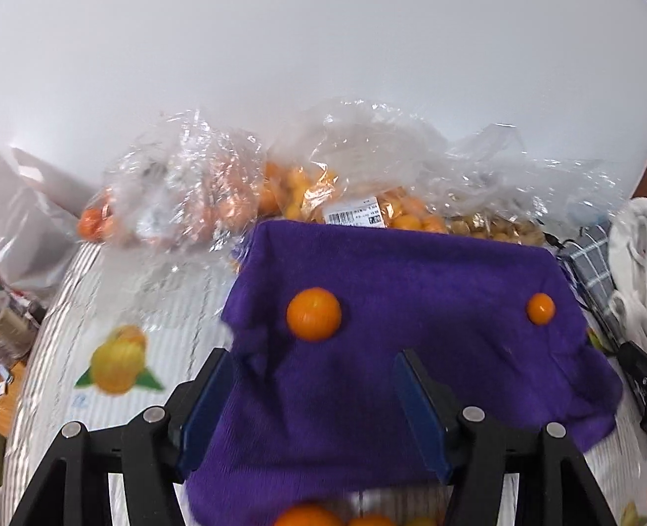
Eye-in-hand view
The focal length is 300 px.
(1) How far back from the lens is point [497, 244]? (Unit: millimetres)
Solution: roughly 284 millimetres
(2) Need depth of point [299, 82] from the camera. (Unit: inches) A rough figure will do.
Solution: roughly 12 inches
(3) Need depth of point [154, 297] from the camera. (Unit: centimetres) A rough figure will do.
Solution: roughly 24 centimetres
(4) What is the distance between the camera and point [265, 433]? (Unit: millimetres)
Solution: roughly 162 millimetres
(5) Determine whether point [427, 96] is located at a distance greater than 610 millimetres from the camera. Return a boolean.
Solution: false
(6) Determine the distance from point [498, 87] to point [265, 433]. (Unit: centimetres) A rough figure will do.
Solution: roughly 43 centimetres
